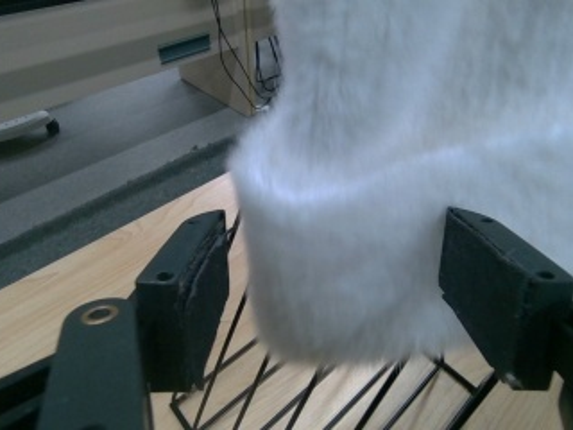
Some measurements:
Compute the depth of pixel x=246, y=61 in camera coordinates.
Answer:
Approx. 1.630 m.
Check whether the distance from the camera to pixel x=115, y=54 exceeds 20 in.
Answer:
Yes.
